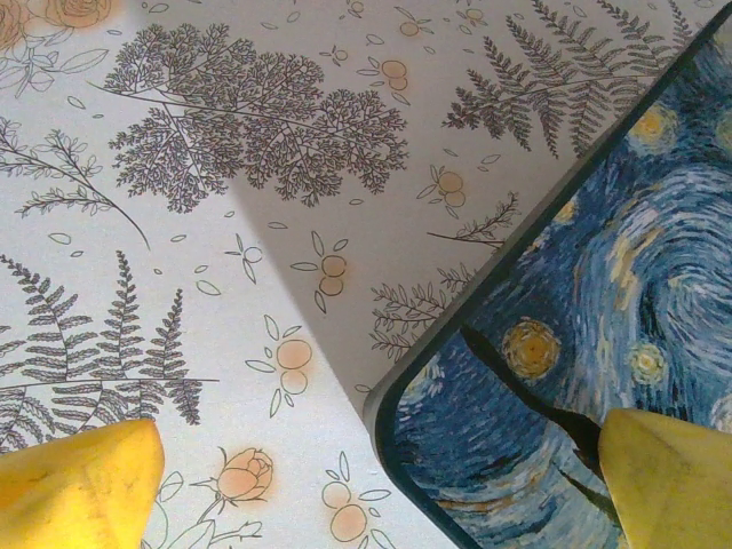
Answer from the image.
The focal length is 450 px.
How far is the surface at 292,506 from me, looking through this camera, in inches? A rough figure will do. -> Approximately 6 inches.
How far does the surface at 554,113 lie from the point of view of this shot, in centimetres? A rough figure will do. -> It's 20 centimetres away.
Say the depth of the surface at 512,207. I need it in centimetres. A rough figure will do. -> 19 centimetres, roughly.
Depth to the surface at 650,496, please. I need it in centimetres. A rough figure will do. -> 8 centimetres or so.
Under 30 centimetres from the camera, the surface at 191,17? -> yep
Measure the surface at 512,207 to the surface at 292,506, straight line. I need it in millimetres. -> Somewhere around 144 millimetres.
